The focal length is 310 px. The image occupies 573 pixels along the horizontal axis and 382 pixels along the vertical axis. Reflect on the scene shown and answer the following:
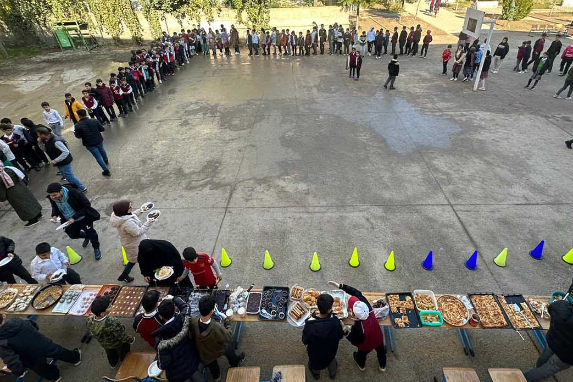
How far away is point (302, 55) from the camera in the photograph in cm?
2079

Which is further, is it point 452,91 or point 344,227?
point 452,91

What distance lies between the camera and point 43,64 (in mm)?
20737

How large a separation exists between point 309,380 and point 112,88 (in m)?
11.9

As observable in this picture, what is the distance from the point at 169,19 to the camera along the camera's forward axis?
79.3 feet

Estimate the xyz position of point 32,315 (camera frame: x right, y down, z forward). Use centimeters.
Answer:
(-380, 185, 509)

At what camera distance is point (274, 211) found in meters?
7.61

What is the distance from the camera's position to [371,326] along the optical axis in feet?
12.9

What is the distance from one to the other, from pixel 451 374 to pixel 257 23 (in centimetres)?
2340

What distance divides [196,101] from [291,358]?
479 inches

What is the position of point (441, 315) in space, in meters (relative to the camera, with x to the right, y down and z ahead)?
(2.15, 1.70, 4.28)

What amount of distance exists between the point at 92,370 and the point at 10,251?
244 cm

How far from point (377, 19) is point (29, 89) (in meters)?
28.8

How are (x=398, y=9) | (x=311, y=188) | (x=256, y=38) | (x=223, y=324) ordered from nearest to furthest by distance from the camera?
1. (x=223, y=324)
2. (x=311, y=188)
3. (x=256, y=38)
4. (x=398, y=9)

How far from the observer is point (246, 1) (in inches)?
829

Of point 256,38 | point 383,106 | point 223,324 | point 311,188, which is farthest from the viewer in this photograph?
point 256,38

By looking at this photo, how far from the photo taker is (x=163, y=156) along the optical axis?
10193mm

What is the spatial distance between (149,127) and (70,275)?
770cm

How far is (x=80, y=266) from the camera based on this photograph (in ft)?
21.5

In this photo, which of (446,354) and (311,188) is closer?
(446,354)

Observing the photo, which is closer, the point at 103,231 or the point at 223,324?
the point at 223,324

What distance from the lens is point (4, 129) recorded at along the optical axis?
8626 mm

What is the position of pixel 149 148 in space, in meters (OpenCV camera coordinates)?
(-4.52, -1.45, 10.72)
